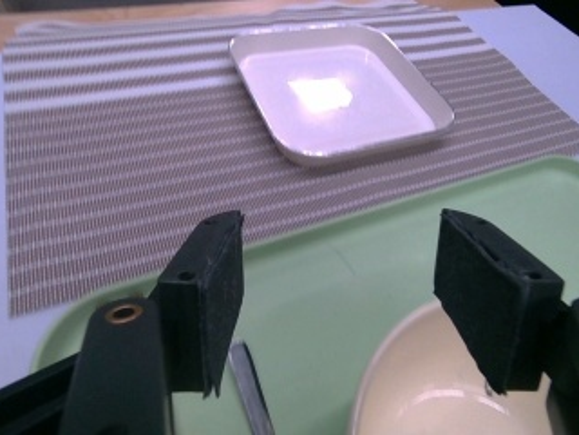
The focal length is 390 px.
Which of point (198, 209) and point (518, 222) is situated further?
point (518, 222)

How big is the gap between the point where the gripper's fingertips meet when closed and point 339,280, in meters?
0.110

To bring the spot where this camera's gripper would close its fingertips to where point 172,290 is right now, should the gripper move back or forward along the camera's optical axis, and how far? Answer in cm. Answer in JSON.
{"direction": "back", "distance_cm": 4.2}

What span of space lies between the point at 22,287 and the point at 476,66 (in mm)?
414

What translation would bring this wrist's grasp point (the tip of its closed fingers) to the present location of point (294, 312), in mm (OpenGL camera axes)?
(-11, -43, -90)

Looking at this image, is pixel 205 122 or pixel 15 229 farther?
pixel 205 122

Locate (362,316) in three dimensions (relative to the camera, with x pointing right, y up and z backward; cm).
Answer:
(3.9, -5.2, -20.6)

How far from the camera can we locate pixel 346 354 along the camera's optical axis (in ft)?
0.632

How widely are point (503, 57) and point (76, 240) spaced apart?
429 mm

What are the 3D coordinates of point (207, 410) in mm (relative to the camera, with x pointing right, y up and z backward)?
(-36, -84, -171)

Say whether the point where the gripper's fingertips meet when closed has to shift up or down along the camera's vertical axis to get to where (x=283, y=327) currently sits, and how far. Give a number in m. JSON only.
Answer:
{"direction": "down", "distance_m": 0.049}

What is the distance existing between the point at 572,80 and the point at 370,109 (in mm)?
248

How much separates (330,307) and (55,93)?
24.4 centimetres

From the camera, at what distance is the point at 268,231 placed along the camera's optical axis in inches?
9.16

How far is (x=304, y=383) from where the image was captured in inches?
7.18

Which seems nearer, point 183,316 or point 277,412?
point 183,316

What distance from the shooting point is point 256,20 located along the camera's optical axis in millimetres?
390

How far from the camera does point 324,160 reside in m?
0.264

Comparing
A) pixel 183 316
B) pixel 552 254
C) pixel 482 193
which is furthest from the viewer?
pixel 482 193

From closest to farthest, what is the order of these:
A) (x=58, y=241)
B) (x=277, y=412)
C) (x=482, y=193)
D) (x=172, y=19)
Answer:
(x=277, y=412)
(x=58, y=241)
(x=482, y=193)
(x=172, y=19)

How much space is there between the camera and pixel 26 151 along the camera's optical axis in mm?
247

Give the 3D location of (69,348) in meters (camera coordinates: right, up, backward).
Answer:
(-0.099, -0.059, -0.178)

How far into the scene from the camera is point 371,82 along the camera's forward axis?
33.8cm

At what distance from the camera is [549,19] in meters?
0.481

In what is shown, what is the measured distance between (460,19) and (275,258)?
393 millimetres

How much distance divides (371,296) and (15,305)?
0.178 m

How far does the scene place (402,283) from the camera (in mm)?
221
